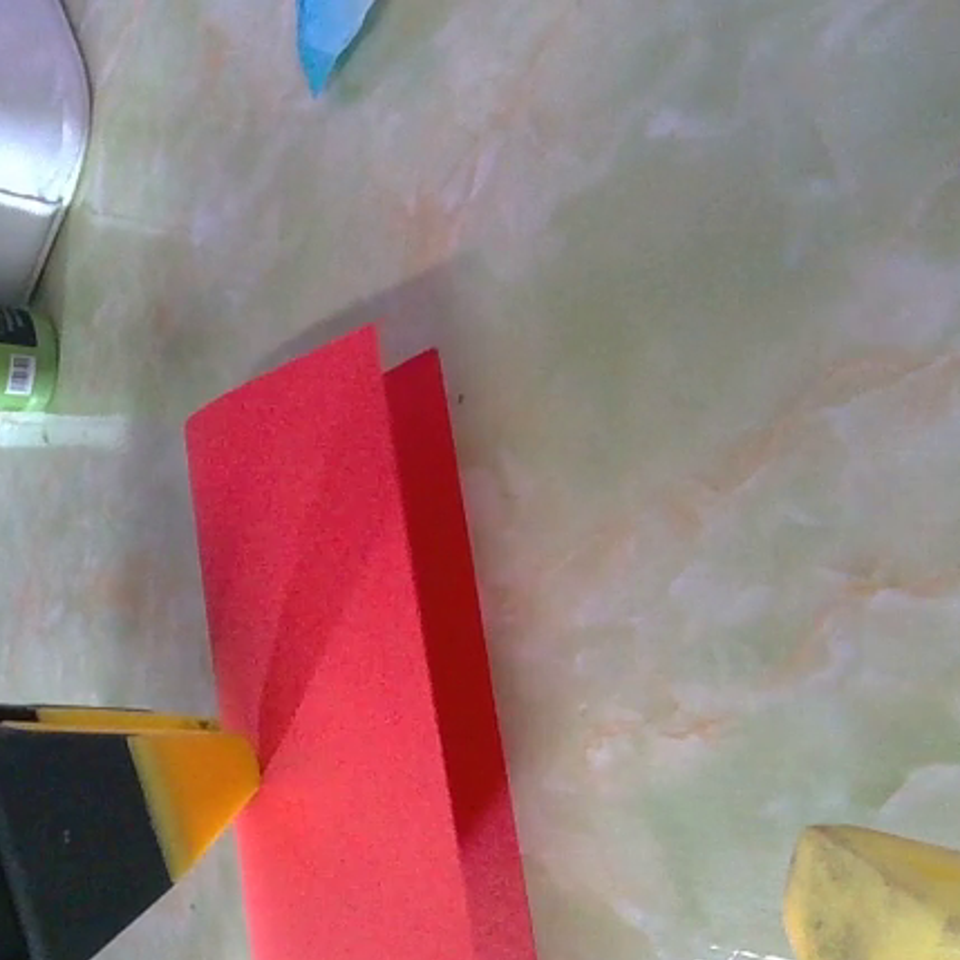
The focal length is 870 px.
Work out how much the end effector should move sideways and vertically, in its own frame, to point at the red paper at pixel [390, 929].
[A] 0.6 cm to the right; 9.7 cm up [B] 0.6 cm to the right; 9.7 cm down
[B] 0.6 cm to the right; 9.7 cm down

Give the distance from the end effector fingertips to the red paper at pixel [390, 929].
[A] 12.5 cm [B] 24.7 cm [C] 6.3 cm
[A] 12.5 cm

